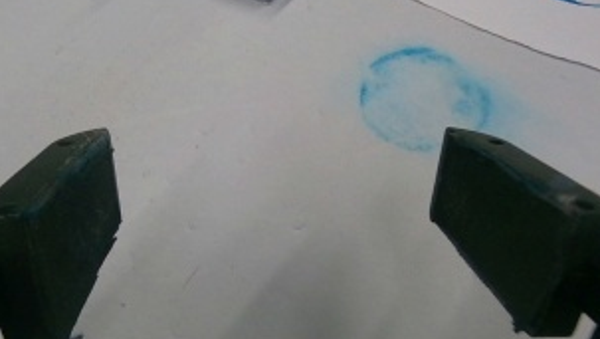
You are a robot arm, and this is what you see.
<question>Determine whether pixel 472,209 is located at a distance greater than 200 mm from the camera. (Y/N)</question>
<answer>N.</answer>
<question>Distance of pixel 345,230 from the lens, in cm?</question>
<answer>13.9 cm.</answer>
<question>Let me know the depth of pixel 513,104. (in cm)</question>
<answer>16.0 cm.</answer>
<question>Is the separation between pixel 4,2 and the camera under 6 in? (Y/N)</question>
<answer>N.</answer>
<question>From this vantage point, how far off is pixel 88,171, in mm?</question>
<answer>83 mm.</answer>
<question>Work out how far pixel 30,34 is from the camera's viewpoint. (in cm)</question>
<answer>20.6 cm.</answer>
